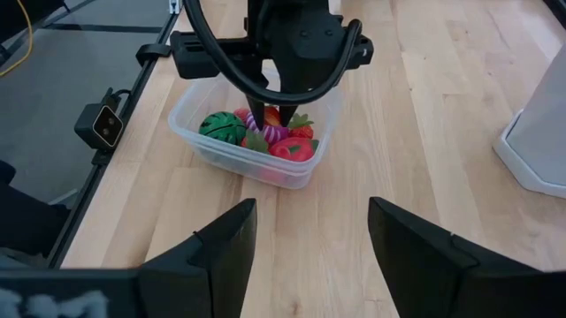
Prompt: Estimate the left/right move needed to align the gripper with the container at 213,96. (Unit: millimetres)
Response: Left by 99mm.

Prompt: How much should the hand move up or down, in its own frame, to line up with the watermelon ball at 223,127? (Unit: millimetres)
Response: Down by 24mm.

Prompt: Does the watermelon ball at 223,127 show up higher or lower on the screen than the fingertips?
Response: Higher.

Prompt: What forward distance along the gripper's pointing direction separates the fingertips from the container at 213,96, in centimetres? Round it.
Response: 27cm.

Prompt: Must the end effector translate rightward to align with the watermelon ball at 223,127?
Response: Nope.

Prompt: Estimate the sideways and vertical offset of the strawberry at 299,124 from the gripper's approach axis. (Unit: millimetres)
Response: Right by 8mm, down by 30mm.

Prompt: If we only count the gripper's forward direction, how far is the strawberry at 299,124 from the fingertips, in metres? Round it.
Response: 0.26m.

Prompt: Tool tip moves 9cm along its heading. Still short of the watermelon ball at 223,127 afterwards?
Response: Yep.

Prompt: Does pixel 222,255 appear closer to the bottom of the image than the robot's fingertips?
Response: Yep.

